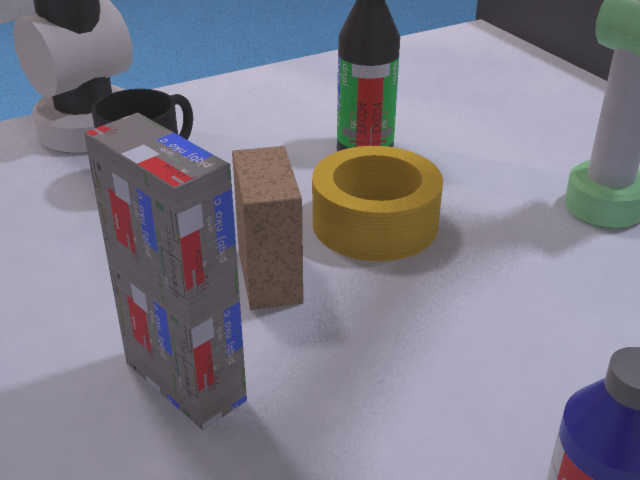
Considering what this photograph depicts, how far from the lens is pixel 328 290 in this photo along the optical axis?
639 mm

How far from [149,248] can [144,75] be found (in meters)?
2.09

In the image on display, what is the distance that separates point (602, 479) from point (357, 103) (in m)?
0.46

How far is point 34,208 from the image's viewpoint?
2.414ft

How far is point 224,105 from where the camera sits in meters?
0.91

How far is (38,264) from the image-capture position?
66.6cm

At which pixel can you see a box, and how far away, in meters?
(172, 263), 0.452 meters

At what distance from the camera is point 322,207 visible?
2.200ft

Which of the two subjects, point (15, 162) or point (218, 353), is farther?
point (15, 162)

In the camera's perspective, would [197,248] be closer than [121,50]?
Yes

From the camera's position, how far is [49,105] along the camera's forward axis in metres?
0.83

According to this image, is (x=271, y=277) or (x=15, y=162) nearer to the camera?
(x=271, y=277)

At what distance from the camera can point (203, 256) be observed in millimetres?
452

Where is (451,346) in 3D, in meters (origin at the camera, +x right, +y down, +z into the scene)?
(0.095, 0.077, 0.586)

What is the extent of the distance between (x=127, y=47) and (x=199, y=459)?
0.46 meters

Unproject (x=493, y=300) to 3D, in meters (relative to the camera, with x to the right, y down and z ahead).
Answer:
(0.135, 0.047, 0.629)

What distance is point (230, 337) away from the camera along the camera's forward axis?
0.50 metres

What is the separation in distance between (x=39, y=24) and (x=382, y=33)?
0.32 meters
